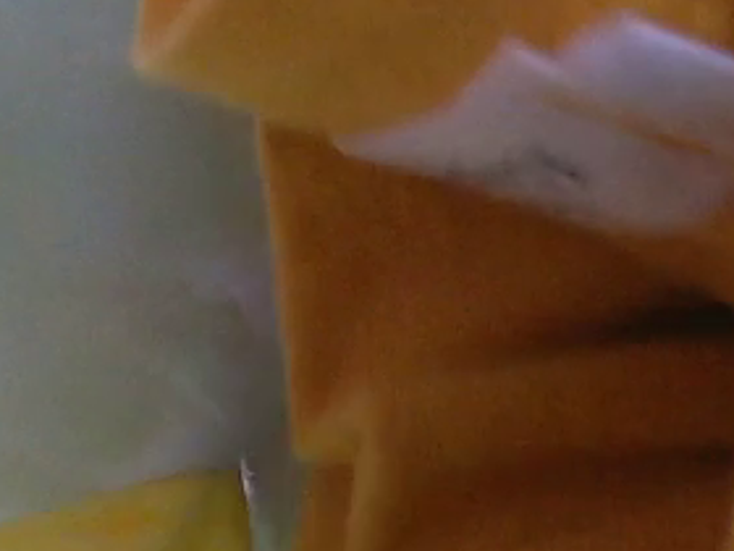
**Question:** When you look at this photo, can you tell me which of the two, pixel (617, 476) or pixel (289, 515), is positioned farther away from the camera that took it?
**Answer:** pixel (289, 515)

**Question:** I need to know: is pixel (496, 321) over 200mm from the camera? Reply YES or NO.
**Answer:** NO.

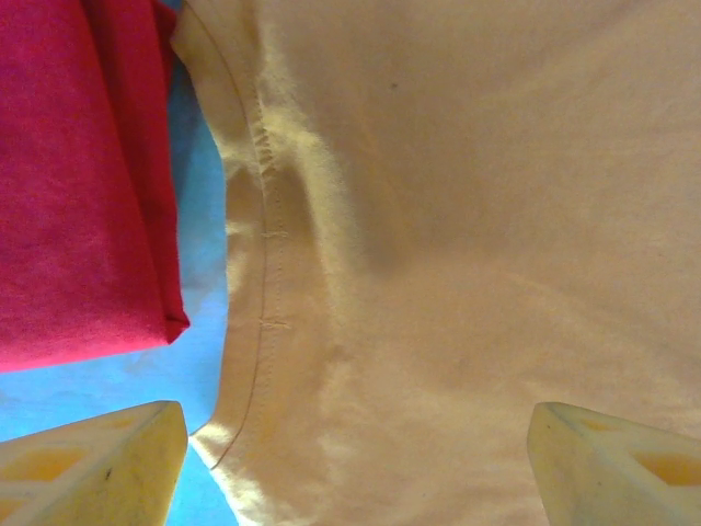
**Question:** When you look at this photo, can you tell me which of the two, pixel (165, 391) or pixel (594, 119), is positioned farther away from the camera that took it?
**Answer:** pixel (165, 391)

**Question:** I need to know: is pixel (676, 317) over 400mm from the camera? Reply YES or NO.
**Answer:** NO.

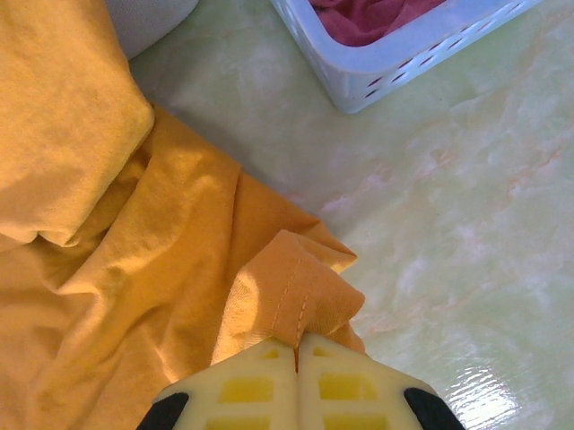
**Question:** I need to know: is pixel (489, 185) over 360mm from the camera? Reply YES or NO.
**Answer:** NO.

